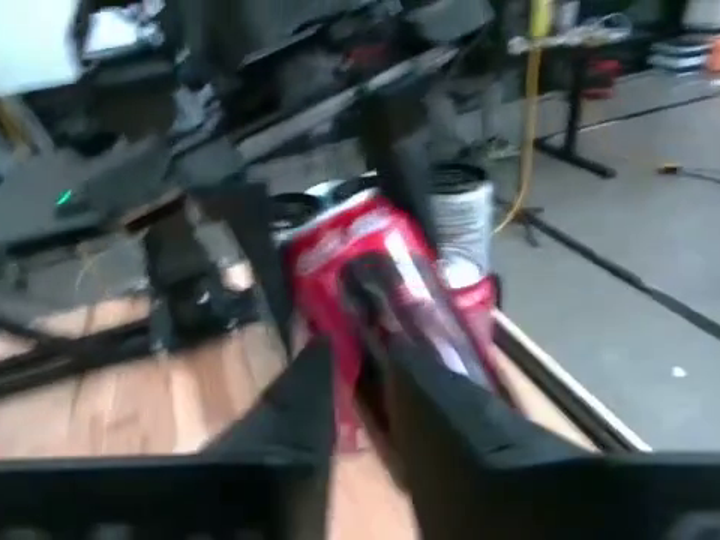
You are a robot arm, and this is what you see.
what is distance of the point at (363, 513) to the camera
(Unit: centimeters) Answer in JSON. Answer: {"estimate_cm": 46}
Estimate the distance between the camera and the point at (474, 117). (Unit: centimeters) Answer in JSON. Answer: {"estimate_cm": 336}
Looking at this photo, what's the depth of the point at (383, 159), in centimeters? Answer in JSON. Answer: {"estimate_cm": 23}
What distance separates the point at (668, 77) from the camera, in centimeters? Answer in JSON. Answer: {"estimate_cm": 397}
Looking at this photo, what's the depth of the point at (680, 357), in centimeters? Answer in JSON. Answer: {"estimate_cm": 167}
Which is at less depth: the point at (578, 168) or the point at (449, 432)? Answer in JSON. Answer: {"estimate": "point at (449, 432)"}
